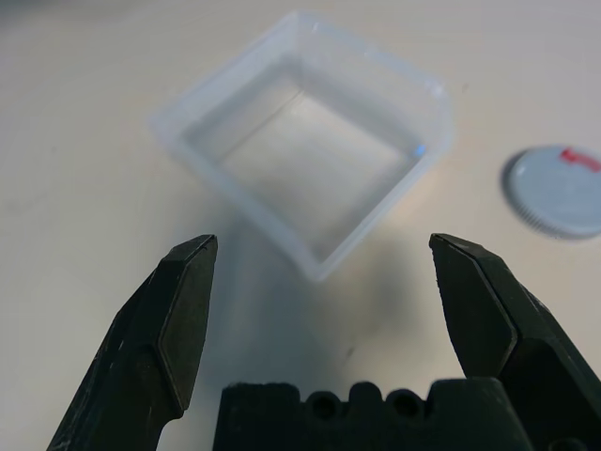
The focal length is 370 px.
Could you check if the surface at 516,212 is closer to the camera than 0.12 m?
no
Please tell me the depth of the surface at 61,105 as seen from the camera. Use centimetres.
around 26.0 cm
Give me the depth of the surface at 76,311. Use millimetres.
around 181 mm
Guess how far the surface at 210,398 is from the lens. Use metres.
around 0.157 m
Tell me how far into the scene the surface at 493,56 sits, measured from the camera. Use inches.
around 9.4 in
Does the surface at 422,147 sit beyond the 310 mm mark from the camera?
no
